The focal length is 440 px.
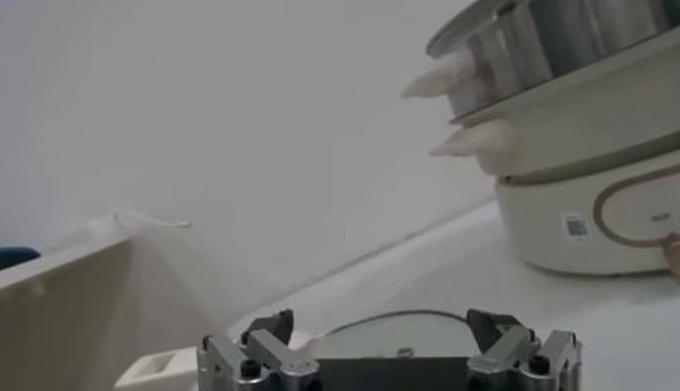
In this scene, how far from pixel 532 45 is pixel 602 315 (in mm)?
189

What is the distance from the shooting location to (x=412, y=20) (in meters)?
0.703

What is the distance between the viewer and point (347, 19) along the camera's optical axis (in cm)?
70.5

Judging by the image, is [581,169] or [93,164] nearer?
[581,169]

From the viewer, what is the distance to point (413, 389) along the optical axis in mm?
144

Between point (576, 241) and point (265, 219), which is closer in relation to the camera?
point (576, 241)

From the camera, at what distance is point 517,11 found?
0.286 m

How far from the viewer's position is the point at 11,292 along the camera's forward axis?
519mm

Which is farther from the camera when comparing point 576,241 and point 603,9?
point 576,241

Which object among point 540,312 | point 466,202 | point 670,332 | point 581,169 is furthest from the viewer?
point 466,202

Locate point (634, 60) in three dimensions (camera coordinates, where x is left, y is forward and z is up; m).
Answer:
(-0.171, 0.247, 0.079)

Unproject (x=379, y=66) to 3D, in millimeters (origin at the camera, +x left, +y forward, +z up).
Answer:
(-64, 710, 207)

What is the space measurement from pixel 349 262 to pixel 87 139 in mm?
480

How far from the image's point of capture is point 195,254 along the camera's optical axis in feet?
2.450

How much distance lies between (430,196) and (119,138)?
523 mm

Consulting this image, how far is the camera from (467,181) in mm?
718

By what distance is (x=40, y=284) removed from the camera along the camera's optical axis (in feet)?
2.012

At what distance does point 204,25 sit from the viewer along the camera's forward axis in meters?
0.713

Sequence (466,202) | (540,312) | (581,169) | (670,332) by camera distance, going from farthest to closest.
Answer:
1. (466,202)
2. (540,312)
3. (581,169)
4. (670,332)

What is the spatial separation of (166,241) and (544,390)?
70.7 cm

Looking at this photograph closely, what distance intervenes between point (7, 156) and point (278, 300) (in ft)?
1.680

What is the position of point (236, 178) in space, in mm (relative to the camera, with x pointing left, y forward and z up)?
(172, 732, 27)

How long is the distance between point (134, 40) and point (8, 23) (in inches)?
7.96
